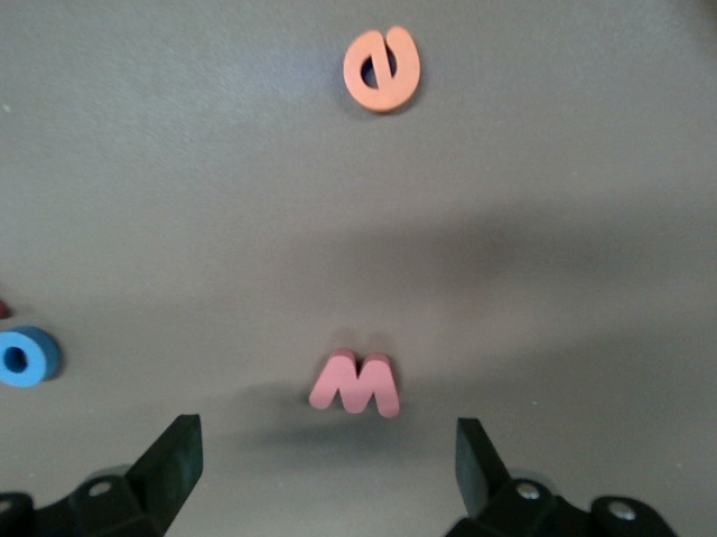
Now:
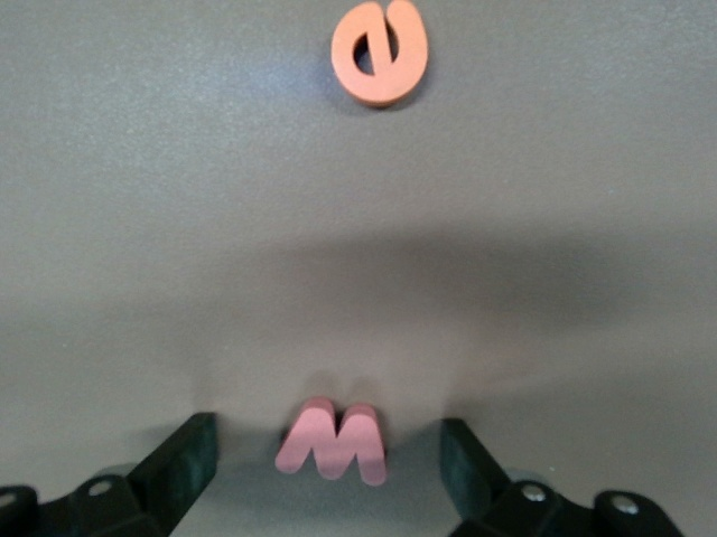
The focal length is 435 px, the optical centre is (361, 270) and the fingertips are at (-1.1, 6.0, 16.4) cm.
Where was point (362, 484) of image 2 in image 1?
[379, 416]
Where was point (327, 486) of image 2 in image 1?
[352, 420]
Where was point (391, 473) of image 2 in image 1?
[403, 408]
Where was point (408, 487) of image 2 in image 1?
[418, 420]
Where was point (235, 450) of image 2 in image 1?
[277, 391]
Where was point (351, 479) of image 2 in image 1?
[370, 411]
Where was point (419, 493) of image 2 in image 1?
[427, 425]
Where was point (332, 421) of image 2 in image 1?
[354, 366]
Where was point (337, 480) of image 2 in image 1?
[359, 413]
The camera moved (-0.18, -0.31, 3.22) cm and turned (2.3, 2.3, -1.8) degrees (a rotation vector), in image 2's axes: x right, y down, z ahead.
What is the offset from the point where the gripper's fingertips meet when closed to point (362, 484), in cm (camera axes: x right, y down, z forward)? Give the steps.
Same point in image 1: (379, 416)
Lens distortion: small
Without the rotation = (379, 416) rotated by (-2.3, -2.3, 1.8) degrees = (357, 436)
Shift in y = 436 - 484 = -48 px
Pixels from centre = 436 - 270 = 166 px
Depth = (focal length * move down - pixels from centre * move ahead) / shift = (435 * (-0.31) - 166 * 3.22) / (-48) = (-134.85 - 534.52) / (-48) = -669.37 / (-48) = 13.9 cm
Right of the camera = (x - centre x) * depth / focal length = (362 - 361) * 13.9 / 435 = 0.0 cm
Down from the camera = (y - centre y) * depth / focal length = (484 - 270) * 13.9 / 435 = 6.8 cm
Offset = (right, down, depth) - fingertips = (0.0, 6.8, 13.9) - (-1.1, 6.0, 16.4) = (1.1, 0.8, -2.5) cm
Would the fingertips close on that exact spot? yes
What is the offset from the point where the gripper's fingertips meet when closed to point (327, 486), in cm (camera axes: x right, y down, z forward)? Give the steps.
Same point in image 1: (352, 420)
Lens distortion: small
Without the rotation = (352, 420) rotated by (-2.3, -2.3, 1.8) degrees = (329, 439)
Shift in y = 439 - 486 = -47 px
Pixels from centre = 439 - 270 = 169 px
Depth = (focal length * move down - pixels from centre * move ahead) / shift = (435 * (-0.31) - 169 * 3.22) / (-47) = (-134.85 - 544.18) / (-47) = -679.03 / (-47) = 14.4 cm
Right of the camera = (x - centre x) * depth / focal length = (327 - 361) * 14.4 / 435 = -1.1 cm
Down from the camera = (y - centre y) * depth / focal length = (486 - 270) * 14.4 / 435 = 7.2 cm
Offset = (right, down, depth) - fingertips = (-1.1, 7.2, 14.4) - (-1.1, 6.0, 16.4) = (0.0, 1.2, -2.0) cm
Would the fingertips close on that exact spot? maybe
